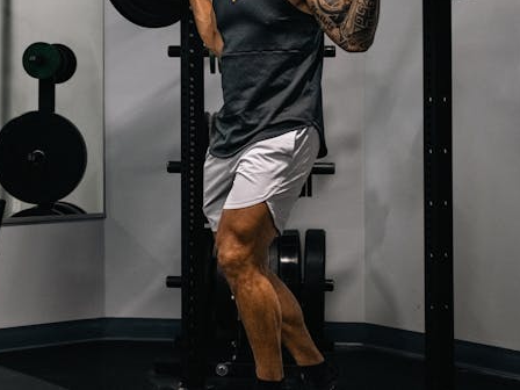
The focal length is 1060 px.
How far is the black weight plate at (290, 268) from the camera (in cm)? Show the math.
Endpoints: (295, 229), (297, 299)
Real size: about 25.7 cm
Apparent size = sqrt((297 - 295)^2 + (299 - 229)^2) = 70 px
Distance = focal length * real size / apparent size = 1060 * 25.7 / 70 = 389.2 cm
